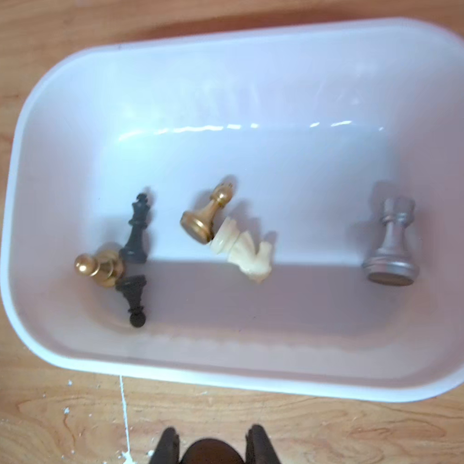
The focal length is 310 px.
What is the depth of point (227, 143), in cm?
21.9
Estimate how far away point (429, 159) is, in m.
0.18
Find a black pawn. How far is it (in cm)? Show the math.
Position in the image: (131, 285)
Opposite edges: (130, 276), (130, 322)
Apparent span = 322 - 276 = 46 px
True span ~ 3.0 cm
Depth = focal length * true span / apparent span = 310 * 3.0 / 46 = 20.2 cm
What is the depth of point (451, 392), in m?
0.18
